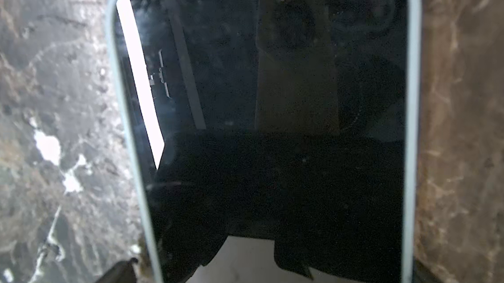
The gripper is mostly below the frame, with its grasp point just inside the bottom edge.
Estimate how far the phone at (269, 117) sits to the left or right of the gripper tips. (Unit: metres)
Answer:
Looks like 0.002 metres to the right.
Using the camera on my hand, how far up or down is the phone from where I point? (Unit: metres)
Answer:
Go 0.047 metres up.
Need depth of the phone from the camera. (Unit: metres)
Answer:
Approximately 0.084 metres.
